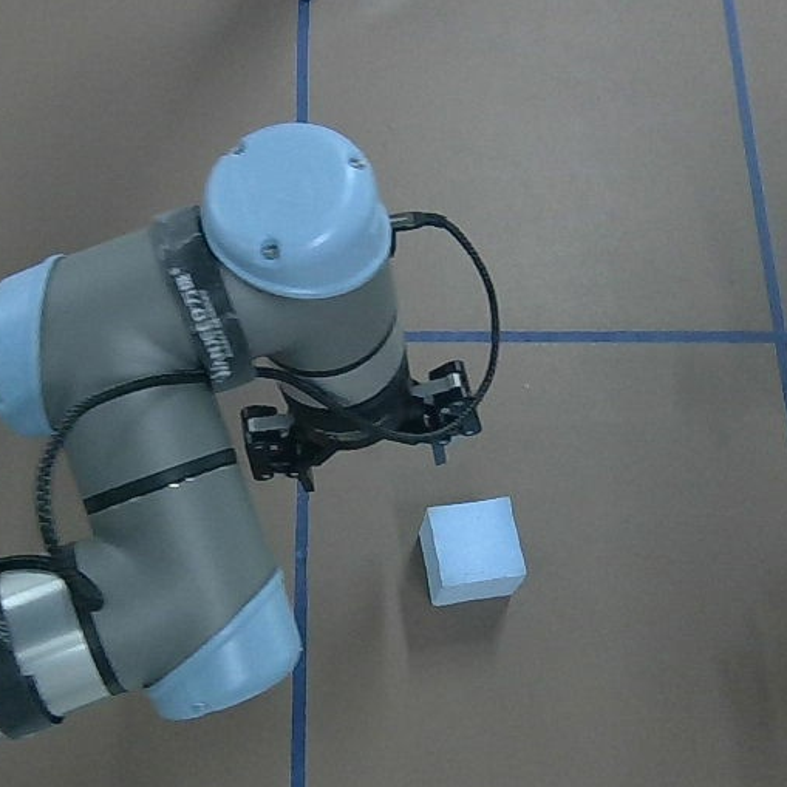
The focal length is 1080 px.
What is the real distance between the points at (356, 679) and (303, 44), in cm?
59.4
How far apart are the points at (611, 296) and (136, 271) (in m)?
0.547
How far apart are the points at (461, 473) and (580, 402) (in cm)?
11.9
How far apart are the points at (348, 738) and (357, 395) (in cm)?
31.7
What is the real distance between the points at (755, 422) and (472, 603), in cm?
27.8
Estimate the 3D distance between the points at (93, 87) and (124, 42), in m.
0.060
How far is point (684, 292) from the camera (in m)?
0.920
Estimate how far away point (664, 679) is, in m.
0.803
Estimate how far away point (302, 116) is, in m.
0.980
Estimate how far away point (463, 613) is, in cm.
81.9
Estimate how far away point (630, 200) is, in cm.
94.5
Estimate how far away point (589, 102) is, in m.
0.987
